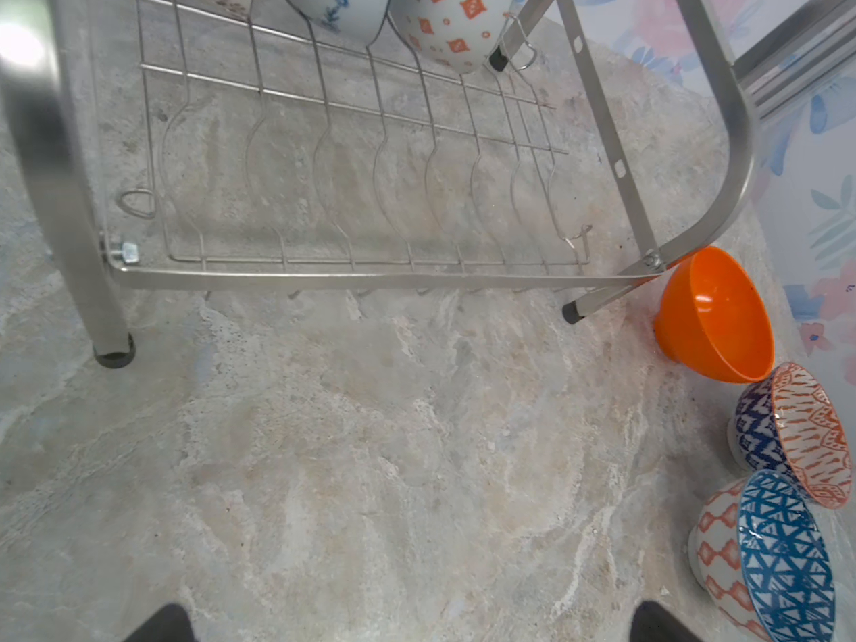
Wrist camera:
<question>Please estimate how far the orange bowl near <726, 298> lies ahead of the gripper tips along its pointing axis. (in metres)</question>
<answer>Around 0.330 m.</answer>
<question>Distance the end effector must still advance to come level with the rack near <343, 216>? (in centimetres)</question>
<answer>Around 23.2 cm.</answer>
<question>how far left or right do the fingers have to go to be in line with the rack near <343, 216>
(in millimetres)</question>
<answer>44 mm to the left.</answer>
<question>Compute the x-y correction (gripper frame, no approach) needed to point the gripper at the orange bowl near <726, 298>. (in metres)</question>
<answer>0.285 m to the right, 0.048 m down.</answer>
